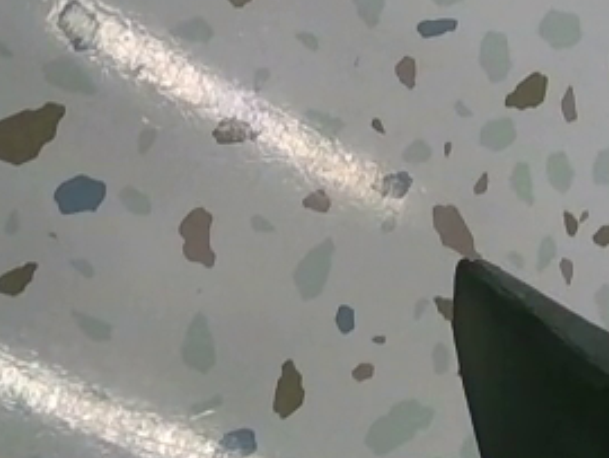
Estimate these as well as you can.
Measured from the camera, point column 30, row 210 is 26.1 cm away.
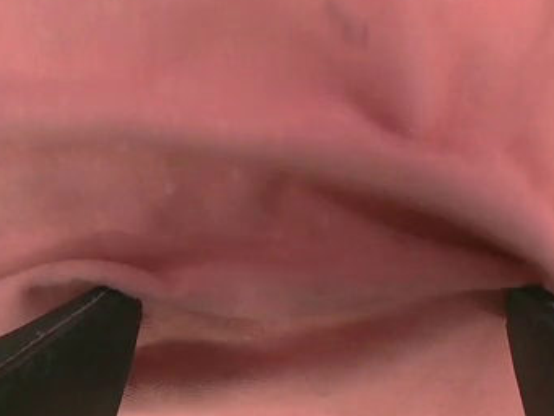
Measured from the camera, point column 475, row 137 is 13.9 cm away.
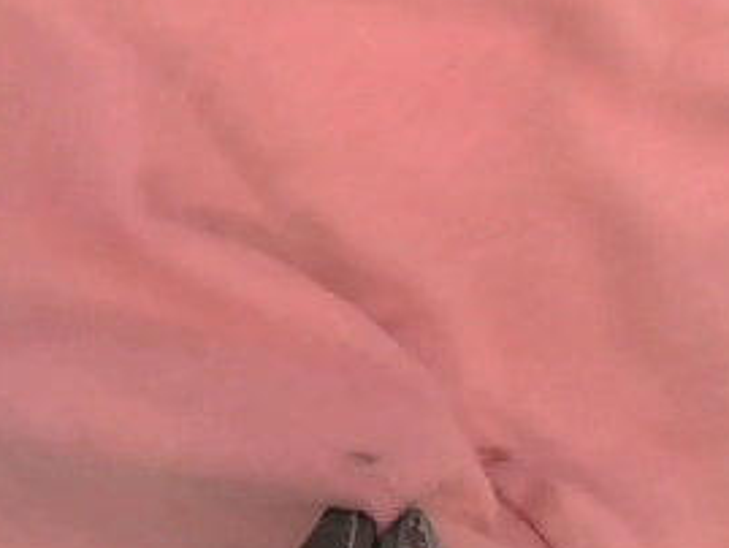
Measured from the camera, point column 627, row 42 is 20.0 cm away.
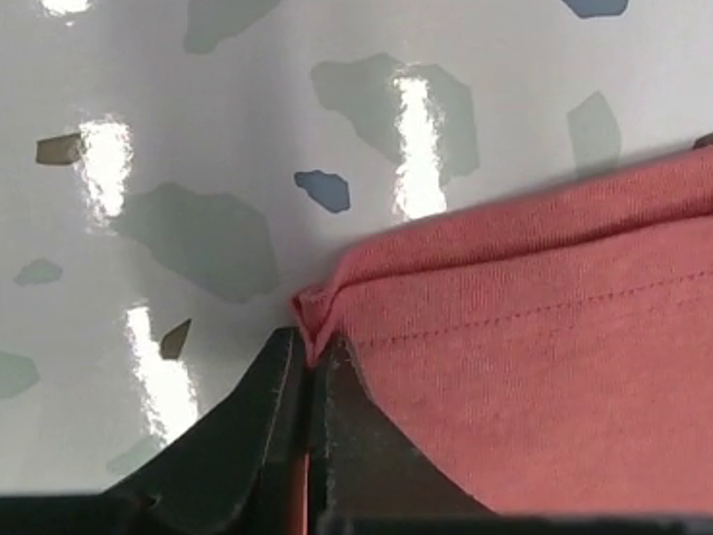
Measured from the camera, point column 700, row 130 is 14.5 cm away.
